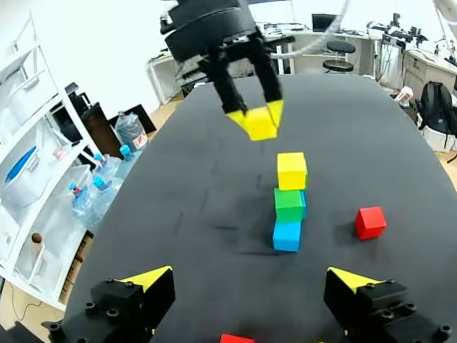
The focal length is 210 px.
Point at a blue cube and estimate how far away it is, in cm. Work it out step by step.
Location: (286, 238)
Edge pixels: (273, 236), (300, 236)
Size in pixels = 300 - 273 = 27 px
Physical size: about 3.1 cm
Depth = focal length * physical size / size in pixels = 210 * 3.1 / 27 = 24.1 cm
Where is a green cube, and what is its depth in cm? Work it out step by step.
Location: (289, 201)
Edge pixels: (288, 190), (288, 221)
Size in pixels = 221 - 190 = 31 px
Physical size: about 3.6 cm
Depth = focal length * physical size / size in pixels = 210 * 3.6 / 31 = 24.4 cm
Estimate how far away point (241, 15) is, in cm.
12.7
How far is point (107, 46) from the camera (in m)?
1.535
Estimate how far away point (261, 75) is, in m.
0.199
